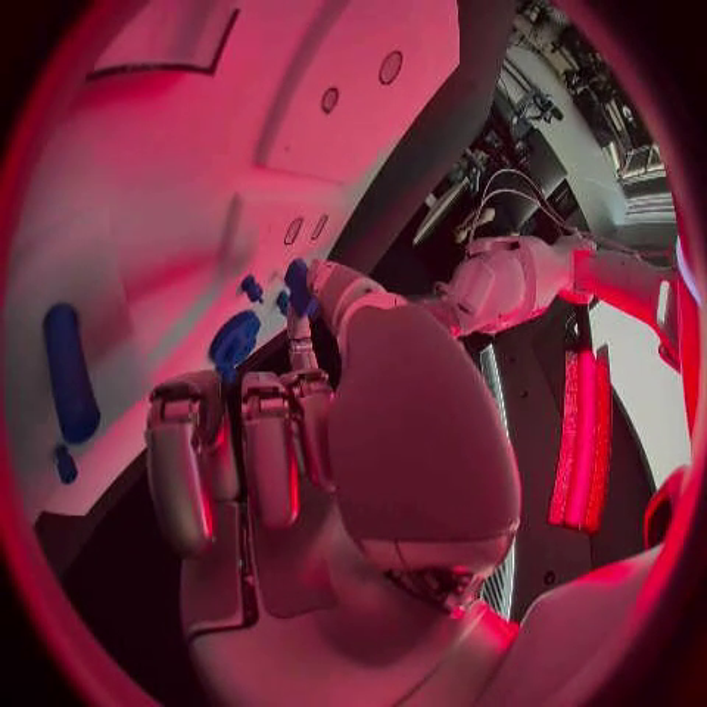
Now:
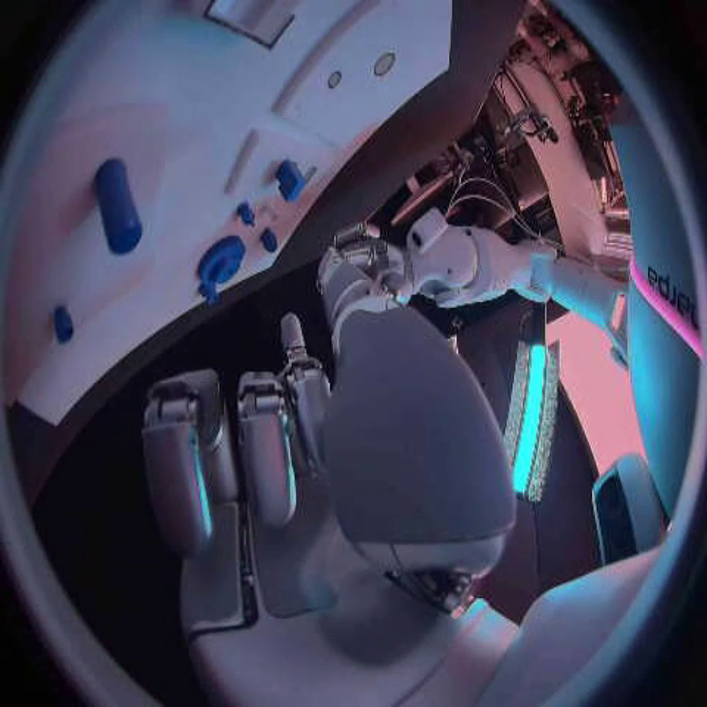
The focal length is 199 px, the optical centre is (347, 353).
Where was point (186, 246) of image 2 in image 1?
[189, 337]
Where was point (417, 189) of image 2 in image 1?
[435, 203]
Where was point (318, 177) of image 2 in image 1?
[331, 224]
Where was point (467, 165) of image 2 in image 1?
[482, 167]
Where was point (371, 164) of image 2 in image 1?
[388, 193]
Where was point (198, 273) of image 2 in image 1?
[210, 357]
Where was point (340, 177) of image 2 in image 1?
[357, 216]
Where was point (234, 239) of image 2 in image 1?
[245, 315]
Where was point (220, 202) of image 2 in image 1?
[217, 283]
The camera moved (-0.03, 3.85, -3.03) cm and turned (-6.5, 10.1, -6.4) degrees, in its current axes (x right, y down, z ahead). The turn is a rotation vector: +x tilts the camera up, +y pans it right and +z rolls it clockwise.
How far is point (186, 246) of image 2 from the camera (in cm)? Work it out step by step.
In image 1: (189, 337)
Lens distortion: too large to triangulate
Depth by eye ≈ 13.4 cm
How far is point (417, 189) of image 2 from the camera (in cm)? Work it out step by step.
In image 1: (435, 203)
Lens distortion: too large to triangulate
Depth by eye ≈ 130.1 cm
